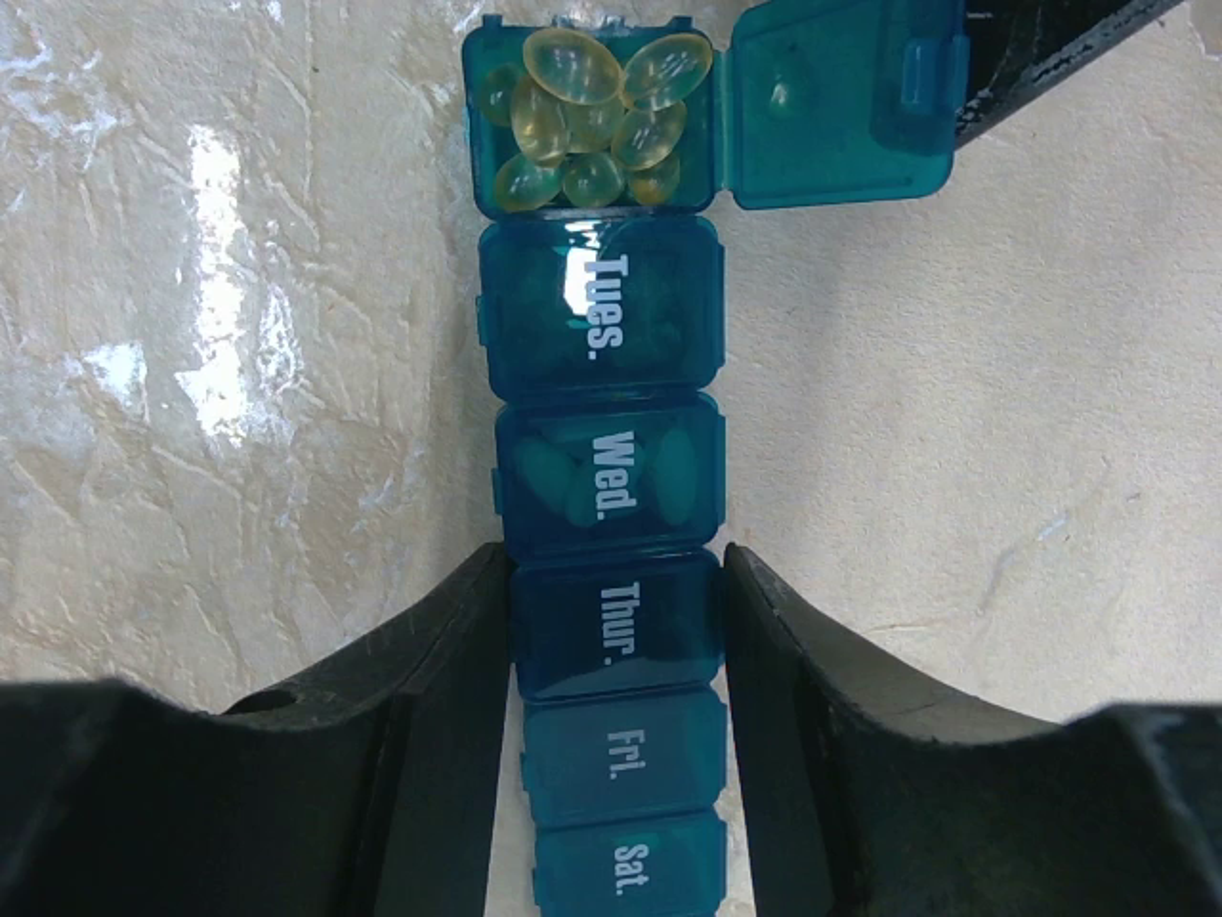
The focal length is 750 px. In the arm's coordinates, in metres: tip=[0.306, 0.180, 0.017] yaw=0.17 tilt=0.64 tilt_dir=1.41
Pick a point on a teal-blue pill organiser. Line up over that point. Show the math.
Teal-blue pill organiser: pixel (604, 625)
Spot straight below the gripper: (619, 560)
Gap right in the picture ≈ -0.007 m
Gap up in the picture ≈ -0.005 m
Picture right, in the arm's axes = (cos(yaw), sin(yaw)) = (cos(0.17), sin(0.17)) = (0.986, 0.169)
Picture up, in the arm's axes = (-sin(yaw), cos(yaw)) = (-0.169, 0.986)
Move = gap right × picture right + gap up × picture up = -0.007 × (0.986, 0.169) + (-0.005) × (-0.169, 0.986) = (-0.006, -0.006) m
New position = tip + move = (0.306, 0.180) + (-0.006, -0.006) = (0.300, 0.174) m
Length of the move = √((-0.006)² + (-0.006)²) = 0.008 m
Lined up already (within 0.02 m)? 0.008 < 0.02, so yes
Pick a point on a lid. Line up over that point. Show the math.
Lid: pixel (842, 96)
Spot straight below the gripper: (619, 560)
Gap right in the picture ≈ 0.023 m
Gap up in the picture ≈ 0.078 m
Picture right, in the arm's axes = (cos(yaw), sin(yaw)) = (cos(0.17), sin(0.17)) = (0.986, 0.169)
Picture up, in the arm's axes = (-sin(yaw), cos(yaw)) = (-0.169, 0.986)
Move = gap right × picture right + gap up × picture up = 0.023 × (0.986, 0.169) + 0.078 × (-0.169, 0.986) = (0.009, 0.081) m
New position = tip + move = (0.306, 0.180) + (0.009, 0.081) = (0.315, 0.261) m
Length of the move = √(0.009² + 0.081²) = 0.081 m
Lined up already (within 0.02 m)? 0.081 ≥ 0.02, so no
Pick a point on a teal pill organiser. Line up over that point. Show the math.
Teal pill organiser: pixel (659, 868)
Spot straight below the gripper: (619, 560)
Gap right in the picture ≈ 0.004 m
Gap up in the picture ≈ -0.063 m
Picture right, in the arm's axes = (cos(yaw), sin(yaw)) = (cos(0.17), sin(0.17)) = (0.986, 0.169)
Picture up, in the arm's axes = (-sin(yaw), cos(yaw)) = (-0.169, 0.986)
Move = gap right × picture right + gap up × picture up = 0.004 × (0.986, 0.169) + (-0.063) × (-0.169, 0.986) = (0.015, -0.061) m
New position = tip + move = (0.306, 0.180) + (0.015, -0.061) = (0.321, 0.119) m
Length of the move = √(0.015² + (-0.061)²) = 0.063 m
Lined up already (within 0.02 m)? 0.063 ≥ 0.02, so no
